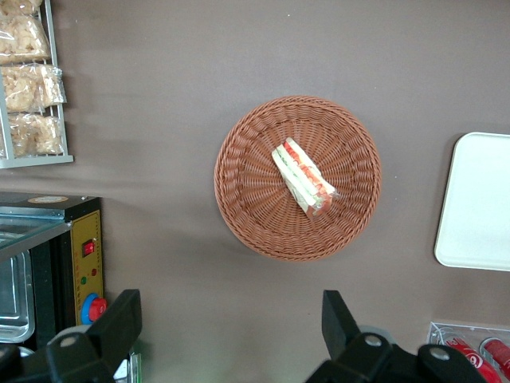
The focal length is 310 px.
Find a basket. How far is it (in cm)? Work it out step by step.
Pixel: (259, 209)
Edge pixels: (214, 178), (380, 178)
Span in pixels = 380 - 214 = 166 px
Physical span ≈ 28.9 cm
Depth = focal length * physical span / span in pixels = 310 * 28.9 / 166 = 54.0 cm
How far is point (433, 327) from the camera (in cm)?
64.5
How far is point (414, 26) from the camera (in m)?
0.549
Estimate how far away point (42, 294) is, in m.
0.502
